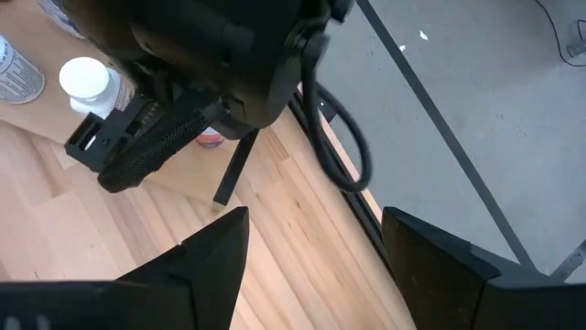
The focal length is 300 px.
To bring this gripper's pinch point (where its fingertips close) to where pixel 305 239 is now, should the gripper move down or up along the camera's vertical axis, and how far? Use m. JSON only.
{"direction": "down", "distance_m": 0.082}

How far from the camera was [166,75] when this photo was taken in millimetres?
171

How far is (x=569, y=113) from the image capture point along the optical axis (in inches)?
72.15

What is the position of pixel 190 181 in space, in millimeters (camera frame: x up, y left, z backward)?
(-16, 116, -347)

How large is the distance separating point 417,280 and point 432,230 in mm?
15

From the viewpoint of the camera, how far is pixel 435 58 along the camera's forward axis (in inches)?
65.19

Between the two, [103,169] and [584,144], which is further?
[584,144]

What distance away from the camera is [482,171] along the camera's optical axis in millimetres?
1587

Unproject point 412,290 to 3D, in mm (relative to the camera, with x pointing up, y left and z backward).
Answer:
(-36, -35, -86)

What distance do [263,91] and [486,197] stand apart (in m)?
1.79

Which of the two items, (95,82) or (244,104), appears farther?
(95,82)

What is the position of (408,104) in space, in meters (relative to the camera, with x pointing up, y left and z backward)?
(0.328, -0.616, -1.552)

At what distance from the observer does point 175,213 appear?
1.238 feet

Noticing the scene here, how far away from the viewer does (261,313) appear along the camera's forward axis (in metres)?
0.38

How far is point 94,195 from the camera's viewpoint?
358 millimetres

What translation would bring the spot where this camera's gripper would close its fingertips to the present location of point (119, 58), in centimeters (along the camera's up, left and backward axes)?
(7.6, 10.2, -4.8)

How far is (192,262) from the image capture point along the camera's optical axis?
64 mm

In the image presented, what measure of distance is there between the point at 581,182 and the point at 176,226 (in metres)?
2.31

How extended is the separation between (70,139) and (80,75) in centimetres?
9.1

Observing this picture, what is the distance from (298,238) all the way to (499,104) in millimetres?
1821

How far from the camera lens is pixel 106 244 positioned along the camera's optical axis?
13.86 inches

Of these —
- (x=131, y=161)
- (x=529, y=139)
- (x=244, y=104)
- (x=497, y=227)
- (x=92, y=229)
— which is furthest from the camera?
(x=529, y=139)

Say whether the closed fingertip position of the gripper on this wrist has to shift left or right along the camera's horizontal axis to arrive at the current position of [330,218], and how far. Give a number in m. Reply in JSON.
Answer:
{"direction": "right", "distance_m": 0.045}

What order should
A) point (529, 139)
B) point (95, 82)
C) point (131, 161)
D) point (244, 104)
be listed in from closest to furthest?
point (244, 104) → point (131, 161) → point (95, 82) → point (529, 139)

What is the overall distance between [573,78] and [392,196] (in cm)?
157.8

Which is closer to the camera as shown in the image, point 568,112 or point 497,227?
point 497,227

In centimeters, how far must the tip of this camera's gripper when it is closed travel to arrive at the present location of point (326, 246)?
32.4
